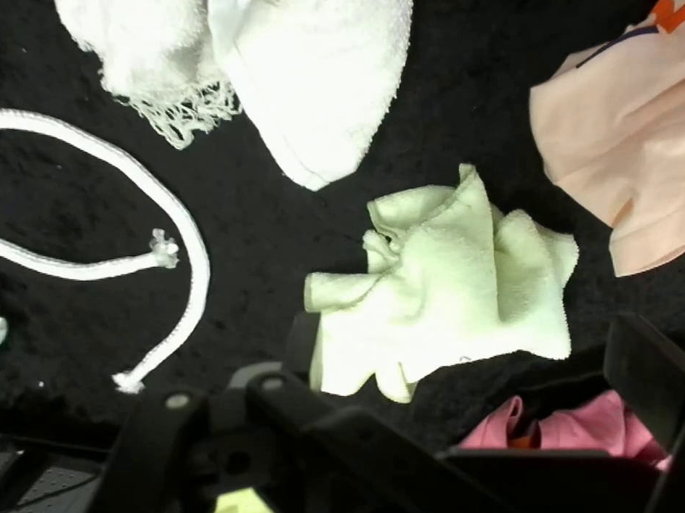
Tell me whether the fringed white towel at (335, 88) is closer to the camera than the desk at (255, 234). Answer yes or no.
yes

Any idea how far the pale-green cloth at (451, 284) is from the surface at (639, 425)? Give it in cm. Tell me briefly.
The distance of the pale-green cloth at (451, 284) from the surface at (639, 425) is about 22.3 centimetres.

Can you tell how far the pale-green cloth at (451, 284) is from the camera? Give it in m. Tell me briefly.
The pale-green cloth at (451, 284) appears at a camera distance of 0.326 metres.

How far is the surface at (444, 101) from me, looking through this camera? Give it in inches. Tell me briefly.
In camera coordinates, the surface at (444, 101) has a depth of 14.1 inches.

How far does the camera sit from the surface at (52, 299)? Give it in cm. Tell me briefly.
The distance from the camera to the surface at (52, 299) is 47.9 centimetres.

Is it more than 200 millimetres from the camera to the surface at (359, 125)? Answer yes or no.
yes

